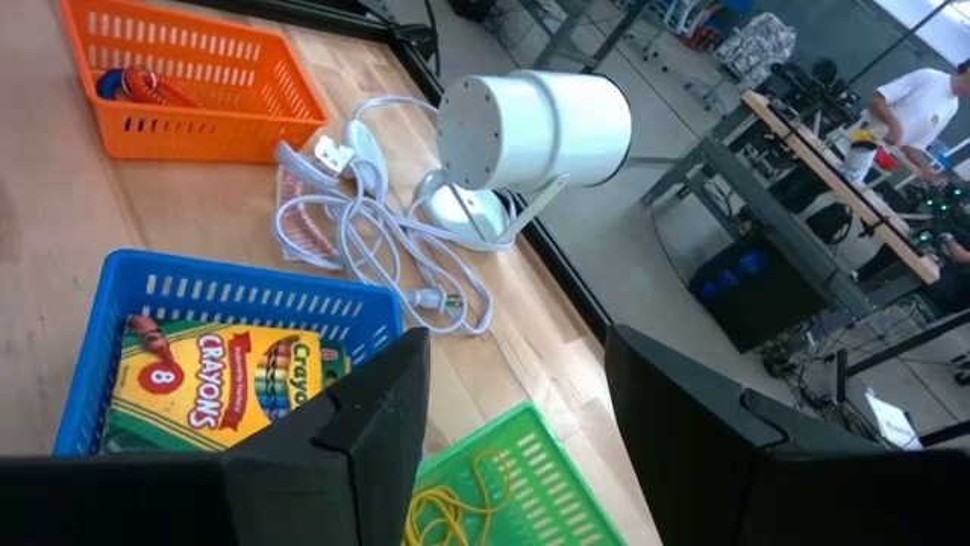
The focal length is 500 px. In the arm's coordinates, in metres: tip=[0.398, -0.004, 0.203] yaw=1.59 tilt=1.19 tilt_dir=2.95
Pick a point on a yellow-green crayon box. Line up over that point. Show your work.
Yellow-green crayon box: pixel (211, 372)
Going straight down, the gripper lands: below the image
Error right in the image ≈ -0.073 m
Error up in the image ≈ 0.073 m
Image right, in the arm's axes = (cos(yaw), sin(yaw)) = (cos(1.59), sin(1.59)) = (-0.019, 1.000)
Image up, in the arm's axes = (-sin(yaw), cos(yaw)) = (-1.000, -0.019)
Move = error right × image right + error up × image up = -0.073 × (-0.019, 1.000) + 0.073 × (-1.000, -0.019) = (-0.072, -0.074) m
Target = tip + move = (0.398, -0.004) + (-0.072, -0.074) = (0.326, -0.078) m
Length of the move = √((-0.072)² + (-0.074)²) = 0.103 m
Lined up to begin with (within 0.02 m)? 0.103 ≥ 0.02, so no
